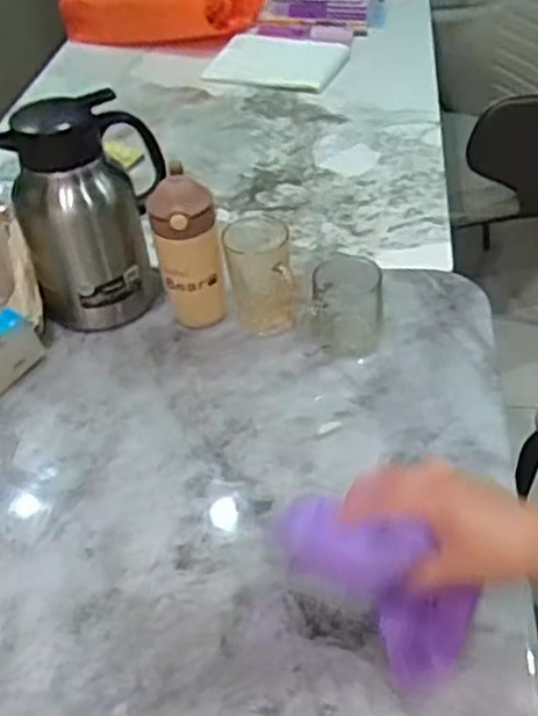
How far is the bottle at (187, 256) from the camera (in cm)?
87.1
